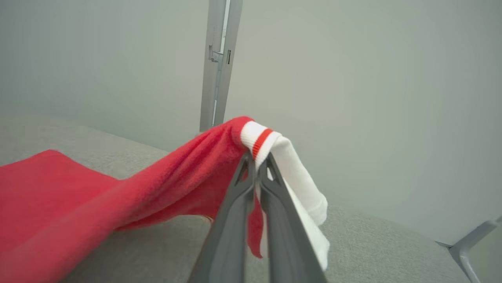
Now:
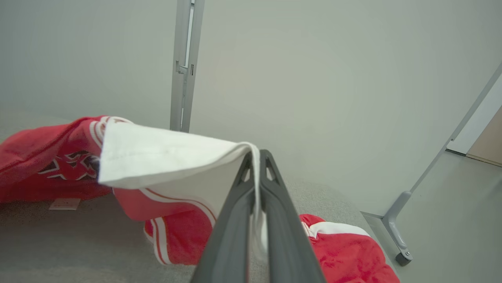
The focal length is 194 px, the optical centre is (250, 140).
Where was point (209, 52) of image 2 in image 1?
[251, 32]
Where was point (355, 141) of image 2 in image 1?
[438, 156]
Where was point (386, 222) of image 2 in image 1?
[455, 254]
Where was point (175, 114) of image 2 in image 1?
[207, 109]
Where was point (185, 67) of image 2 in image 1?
[220, 52]
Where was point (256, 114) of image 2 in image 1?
[306, 114]
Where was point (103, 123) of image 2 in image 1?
moved
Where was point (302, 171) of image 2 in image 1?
[358, 187]
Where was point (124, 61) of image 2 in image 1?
[148, 45]
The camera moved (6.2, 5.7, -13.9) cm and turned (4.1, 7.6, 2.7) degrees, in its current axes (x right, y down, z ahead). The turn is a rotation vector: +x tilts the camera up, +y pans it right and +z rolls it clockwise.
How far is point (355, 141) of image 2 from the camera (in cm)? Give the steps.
In image 1: (438, 156)
Lens distortion: too large to triangulate
Depth by eye ~ 72.4 cm
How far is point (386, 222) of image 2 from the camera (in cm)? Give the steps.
In image 1: (455, 254)
Lens distortion: too large to triangulate
Depth by eye ~ 87.3 cm
